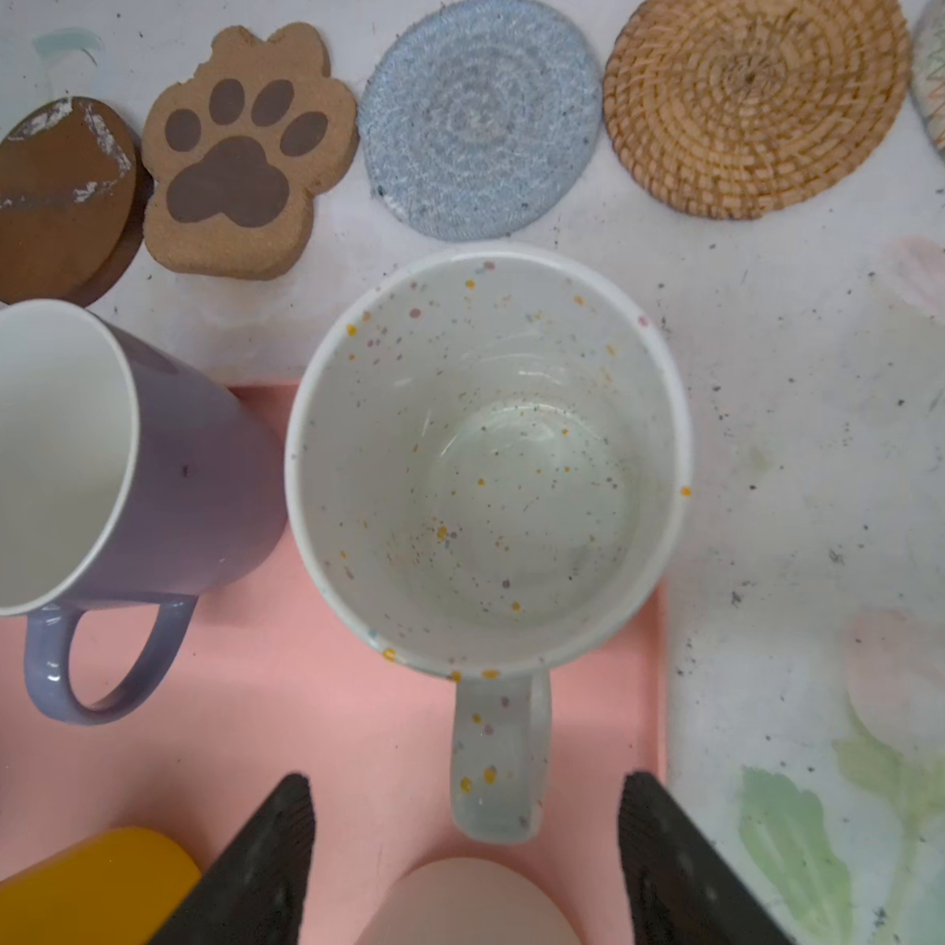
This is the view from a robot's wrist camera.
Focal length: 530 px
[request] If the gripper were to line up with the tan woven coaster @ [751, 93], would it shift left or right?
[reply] Right
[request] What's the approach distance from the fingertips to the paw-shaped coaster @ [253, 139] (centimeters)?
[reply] 23.0cm
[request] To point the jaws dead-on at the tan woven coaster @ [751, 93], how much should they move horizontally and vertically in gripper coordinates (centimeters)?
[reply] 10.6cm right, 12.5cm up
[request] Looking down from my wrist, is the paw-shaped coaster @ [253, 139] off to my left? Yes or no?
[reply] Yes
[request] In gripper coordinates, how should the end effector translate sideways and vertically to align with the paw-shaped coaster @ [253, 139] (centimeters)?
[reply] 10.4cm left, 11.6cm up
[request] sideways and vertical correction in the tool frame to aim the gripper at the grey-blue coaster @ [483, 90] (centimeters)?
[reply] 0.5cm right, 13.1cm up
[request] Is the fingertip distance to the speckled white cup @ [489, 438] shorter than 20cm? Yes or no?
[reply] Yes
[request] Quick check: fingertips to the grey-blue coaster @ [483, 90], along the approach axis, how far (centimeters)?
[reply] 21.2cm
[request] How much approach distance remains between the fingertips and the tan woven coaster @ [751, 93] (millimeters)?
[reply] 182mm
